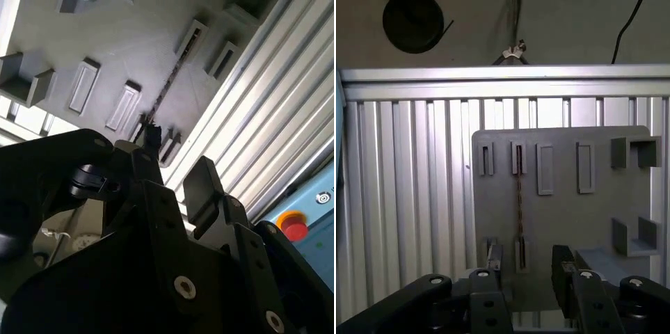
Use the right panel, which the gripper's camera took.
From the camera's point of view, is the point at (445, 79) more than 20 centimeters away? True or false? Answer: true
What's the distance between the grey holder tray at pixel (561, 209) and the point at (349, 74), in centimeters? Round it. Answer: 29 centimeters
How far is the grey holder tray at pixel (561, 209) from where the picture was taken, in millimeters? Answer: 318 millimeters
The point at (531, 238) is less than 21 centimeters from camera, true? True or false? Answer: false
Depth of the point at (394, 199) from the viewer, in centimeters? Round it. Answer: 32 centimeters
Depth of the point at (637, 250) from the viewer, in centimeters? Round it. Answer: 29 centimeters
